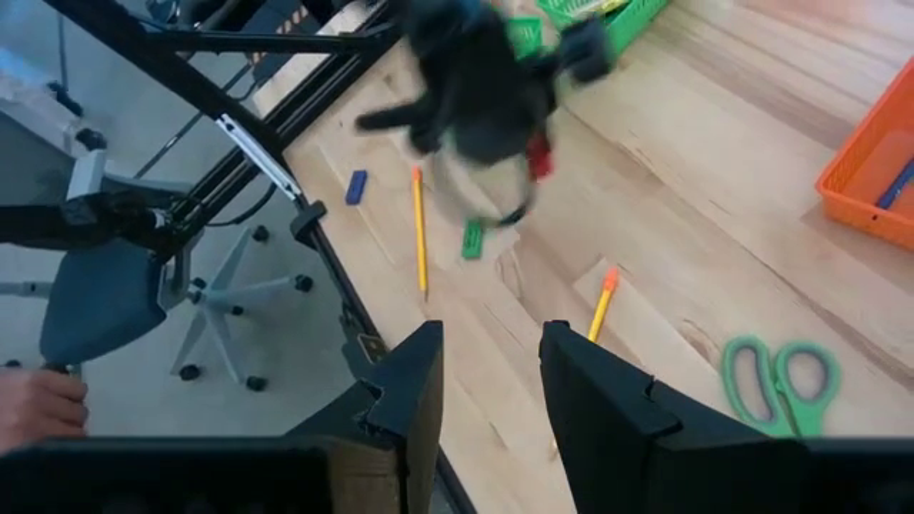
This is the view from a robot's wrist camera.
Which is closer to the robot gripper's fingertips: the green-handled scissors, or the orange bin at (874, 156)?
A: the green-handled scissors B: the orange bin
A
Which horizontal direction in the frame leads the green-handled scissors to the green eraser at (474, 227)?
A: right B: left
B
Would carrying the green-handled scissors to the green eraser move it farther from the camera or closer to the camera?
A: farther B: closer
A
